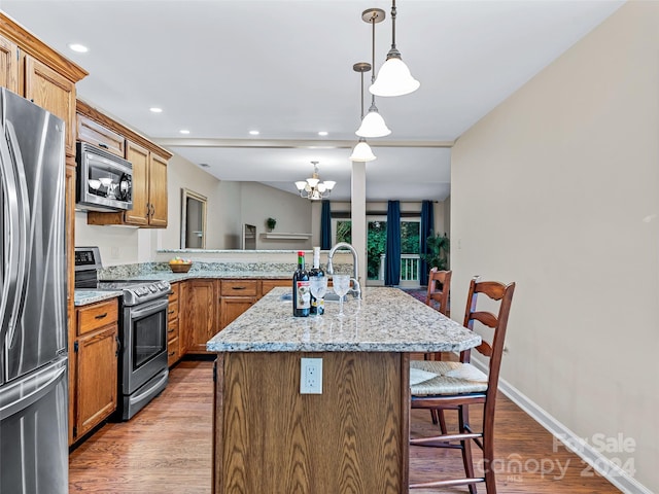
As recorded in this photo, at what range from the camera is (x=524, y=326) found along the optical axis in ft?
9.45

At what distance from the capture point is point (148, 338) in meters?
2.90

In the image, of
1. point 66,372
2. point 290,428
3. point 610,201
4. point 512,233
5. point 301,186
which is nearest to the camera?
point 290,428

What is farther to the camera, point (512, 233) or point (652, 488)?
point (512, 233)

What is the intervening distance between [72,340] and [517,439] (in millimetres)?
2588

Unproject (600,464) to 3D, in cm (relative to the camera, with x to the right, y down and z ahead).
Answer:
(139, 111, 205)

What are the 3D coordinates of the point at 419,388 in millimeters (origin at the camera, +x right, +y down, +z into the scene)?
(367, 576, 1632)

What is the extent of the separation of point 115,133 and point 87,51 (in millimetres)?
601

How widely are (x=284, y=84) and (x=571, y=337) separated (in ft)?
8.35

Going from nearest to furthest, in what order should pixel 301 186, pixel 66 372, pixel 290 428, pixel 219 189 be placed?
1. pixel 290 428
2. pixel 66 372
3. pixel 301 186
4. pixel 219 189

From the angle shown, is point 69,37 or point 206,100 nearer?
point 69,37

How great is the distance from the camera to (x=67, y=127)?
216 centimetres

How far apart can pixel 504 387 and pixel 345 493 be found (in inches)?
90.4

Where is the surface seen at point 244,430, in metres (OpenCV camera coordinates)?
(-0.28, 0.60, 1.32)

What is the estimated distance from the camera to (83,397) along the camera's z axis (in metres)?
2.25

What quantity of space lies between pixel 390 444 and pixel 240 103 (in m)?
2.94

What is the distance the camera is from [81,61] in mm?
2641

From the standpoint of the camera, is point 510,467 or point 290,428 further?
point 510,467

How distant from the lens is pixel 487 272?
3.57 metres

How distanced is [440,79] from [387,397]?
2.37 m

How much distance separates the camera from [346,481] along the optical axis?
1.32 meters

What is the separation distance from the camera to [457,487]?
196cm

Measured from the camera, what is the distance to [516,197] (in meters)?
3.03
